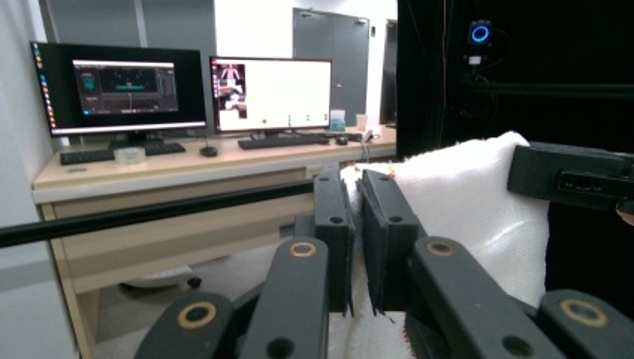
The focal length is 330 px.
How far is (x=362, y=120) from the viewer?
6.656ft

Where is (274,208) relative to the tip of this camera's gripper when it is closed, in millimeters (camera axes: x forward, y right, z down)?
(1325, -200, 120)

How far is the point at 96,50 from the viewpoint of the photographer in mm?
1285

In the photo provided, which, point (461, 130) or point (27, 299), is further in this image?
point (461, 130)

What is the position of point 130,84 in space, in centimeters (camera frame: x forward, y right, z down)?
(136.8, -79.2, -40.4)

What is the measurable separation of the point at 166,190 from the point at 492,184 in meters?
1.175

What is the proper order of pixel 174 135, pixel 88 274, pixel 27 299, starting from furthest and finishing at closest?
pixel 174 135 > pixel 88 274 > pixel 27 299

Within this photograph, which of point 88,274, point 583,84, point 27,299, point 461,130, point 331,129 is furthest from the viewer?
point 331,129

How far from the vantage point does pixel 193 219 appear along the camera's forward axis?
127.4 centimetres

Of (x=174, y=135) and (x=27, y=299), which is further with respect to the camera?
(x=174, y=135)

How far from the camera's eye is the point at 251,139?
1.589m

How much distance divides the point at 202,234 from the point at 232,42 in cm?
321.9

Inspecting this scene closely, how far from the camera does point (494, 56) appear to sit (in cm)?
121.7

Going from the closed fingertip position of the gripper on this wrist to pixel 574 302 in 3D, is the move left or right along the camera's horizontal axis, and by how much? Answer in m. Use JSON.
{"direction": "right", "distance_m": 0.028}

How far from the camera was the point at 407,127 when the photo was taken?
4.397 feet

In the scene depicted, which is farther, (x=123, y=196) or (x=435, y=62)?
(x=435, y=62)

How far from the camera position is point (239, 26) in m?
3.868

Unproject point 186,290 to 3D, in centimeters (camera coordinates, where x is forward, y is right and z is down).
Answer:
(164.3, -66.8, 56.5)

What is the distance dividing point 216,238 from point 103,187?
45.7cm

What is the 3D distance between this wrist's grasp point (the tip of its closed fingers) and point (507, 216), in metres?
0.101

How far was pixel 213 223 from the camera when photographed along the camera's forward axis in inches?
51.95

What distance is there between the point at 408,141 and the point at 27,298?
145.4 cm

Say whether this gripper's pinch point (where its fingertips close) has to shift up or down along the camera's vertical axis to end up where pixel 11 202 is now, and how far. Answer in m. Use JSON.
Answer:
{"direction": "down", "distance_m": 0.060}

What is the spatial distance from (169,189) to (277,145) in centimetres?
54.4

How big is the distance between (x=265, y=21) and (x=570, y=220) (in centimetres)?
390.1

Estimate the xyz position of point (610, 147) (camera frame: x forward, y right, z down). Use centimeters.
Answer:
(95.1, 86.6, -9.6)

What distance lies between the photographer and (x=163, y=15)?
5.049 ft
